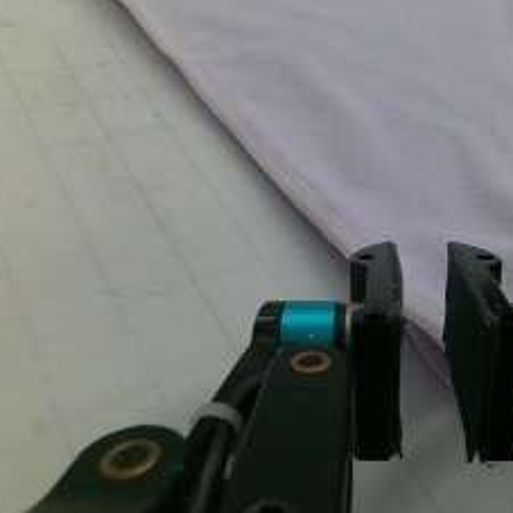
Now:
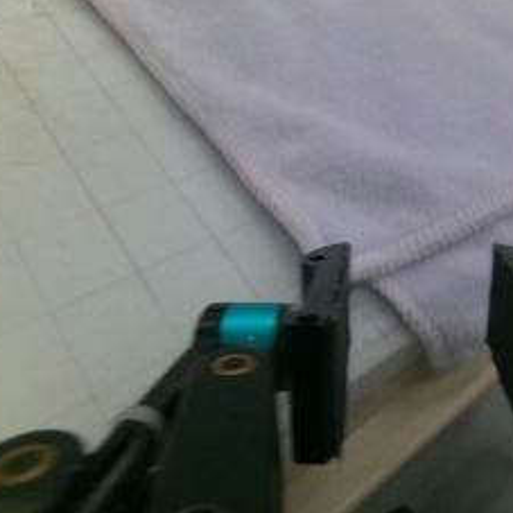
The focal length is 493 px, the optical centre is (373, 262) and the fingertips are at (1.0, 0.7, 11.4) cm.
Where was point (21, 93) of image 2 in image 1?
[150, 212]
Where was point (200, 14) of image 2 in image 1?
[303, 119]
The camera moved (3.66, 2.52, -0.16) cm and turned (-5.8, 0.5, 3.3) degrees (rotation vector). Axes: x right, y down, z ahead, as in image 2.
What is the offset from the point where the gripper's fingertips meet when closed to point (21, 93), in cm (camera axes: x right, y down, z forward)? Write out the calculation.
Match in image 1: (150, 212)
Lens distortion: small
Without the rotation = (150, 212) rotated by (5.8, -0.5, -3.3) degrees = (138, 174)
Shift in x = 138 - 21 = 117 px
Pixels from centre = 138 - 373 = -235 px
Depth = (focal length * move right - pixels from centre * move ahead) / shift = (493 * 3.66 - (-235) * (-0.16)) / 117 = (1804.38 - 37.6) / 117 = 1766.78 / 117 = 15.1 cm
Right of the camera: about -11.0 cm
Down from the camera: about -5.2 cm
Offset = (right, down, depth) - fingertips = (-11.0, -5.2, 15.1) - (1.0, 0.7, 11.4) = (-12.0, -5.9, 3.7) cm
Is that point where the fingertips would close? no
